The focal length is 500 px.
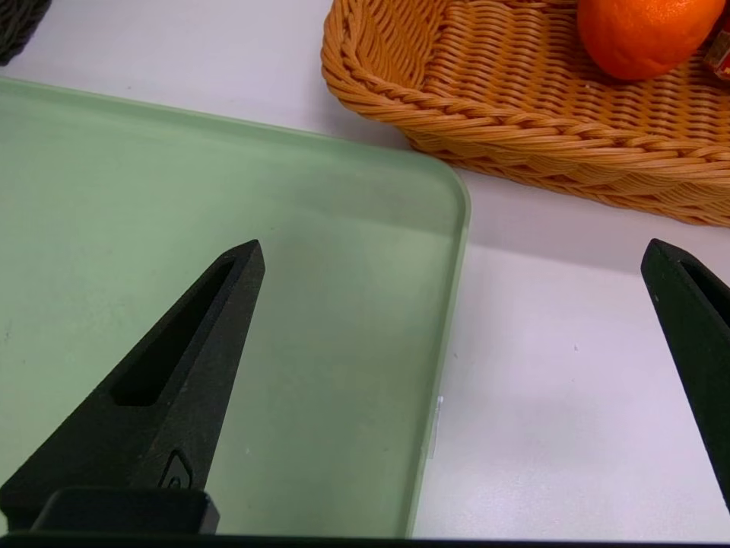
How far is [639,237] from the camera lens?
267mm

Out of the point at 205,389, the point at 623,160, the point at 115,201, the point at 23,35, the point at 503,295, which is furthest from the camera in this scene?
the point at 23,35

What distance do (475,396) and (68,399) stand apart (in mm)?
199

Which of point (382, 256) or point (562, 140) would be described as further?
point (382, 256)

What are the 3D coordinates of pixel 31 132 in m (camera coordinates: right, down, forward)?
(-0.199, -0.085, 0.313)

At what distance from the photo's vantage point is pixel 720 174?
18.2 cm

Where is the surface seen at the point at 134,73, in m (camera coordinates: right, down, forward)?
(-0.146, -0.128, 0.329)

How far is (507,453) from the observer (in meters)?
0.230

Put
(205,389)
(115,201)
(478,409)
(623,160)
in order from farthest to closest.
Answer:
(115,201) → (478,409) → (623,160) → (205,389)

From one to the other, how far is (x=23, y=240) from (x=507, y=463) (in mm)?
283

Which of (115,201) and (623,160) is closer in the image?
(623,160)

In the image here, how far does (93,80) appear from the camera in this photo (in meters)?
0.328

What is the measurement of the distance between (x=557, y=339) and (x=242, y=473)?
0.552ft

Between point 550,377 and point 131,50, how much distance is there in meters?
0.330

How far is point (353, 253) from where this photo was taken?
0.271 metres

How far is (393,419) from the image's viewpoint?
0.780 ft

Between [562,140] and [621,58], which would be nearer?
[562,140]

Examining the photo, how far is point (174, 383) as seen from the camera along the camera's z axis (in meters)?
0.078

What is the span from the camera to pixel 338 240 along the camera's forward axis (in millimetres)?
275

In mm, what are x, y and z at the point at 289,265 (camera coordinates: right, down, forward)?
(-40, -5, 271)

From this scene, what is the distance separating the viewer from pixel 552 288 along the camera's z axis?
259 millimetres

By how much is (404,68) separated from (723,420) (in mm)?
246

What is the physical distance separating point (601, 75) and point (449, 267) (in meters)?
0.158
